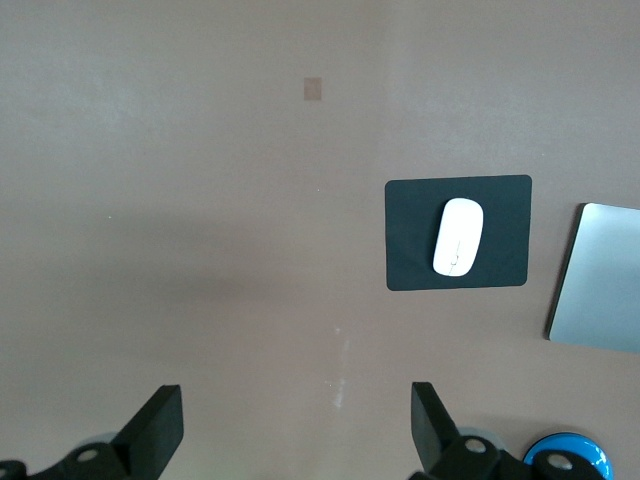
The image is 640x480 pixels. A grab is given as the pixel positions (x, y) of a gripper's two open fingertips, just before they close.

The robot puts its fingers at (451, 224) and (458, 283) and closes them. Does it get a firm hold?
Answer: No

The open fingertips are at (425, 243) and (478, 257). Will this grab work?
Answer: Yes

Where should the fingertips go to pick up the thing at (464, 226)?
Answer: [[429, 233], [482, 242]]

